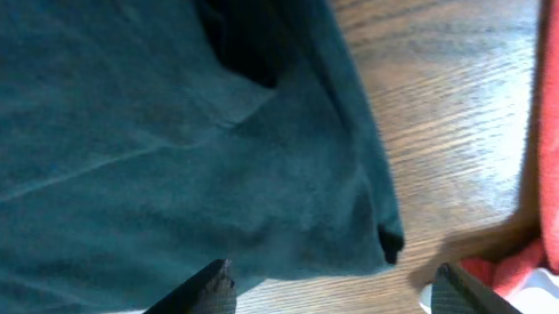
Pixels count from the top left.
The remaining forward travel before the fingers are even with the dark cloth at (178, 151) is 42 millimeters.
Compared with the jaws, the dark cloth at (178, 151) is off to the left.
